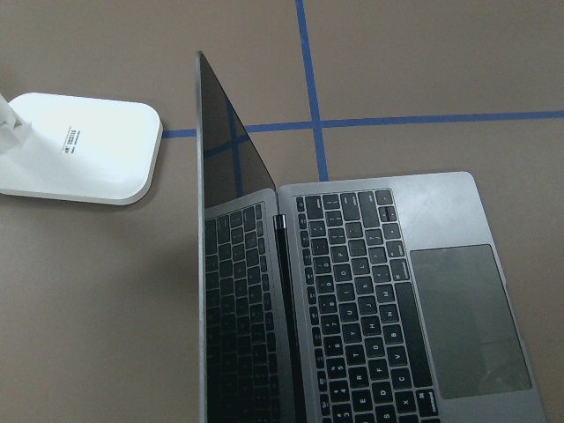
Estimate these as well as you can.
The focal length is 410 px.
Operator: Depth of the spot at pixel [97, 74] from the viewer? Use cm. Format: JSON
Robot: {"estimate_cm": 49.1}
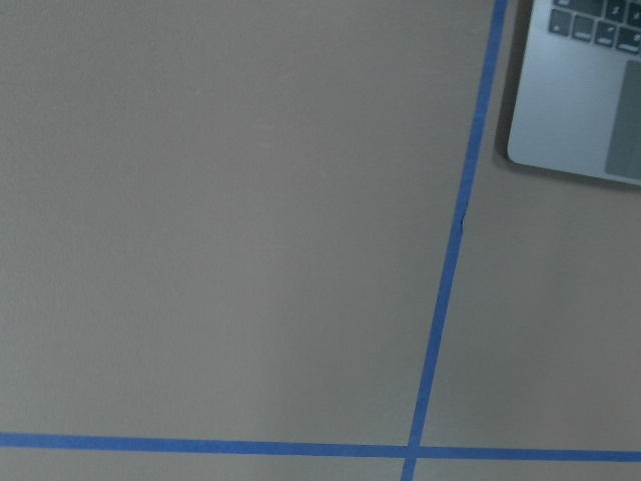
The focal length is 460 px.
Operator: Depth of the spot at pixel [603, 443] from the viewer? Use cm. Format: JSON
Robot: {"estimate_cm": 39.5}
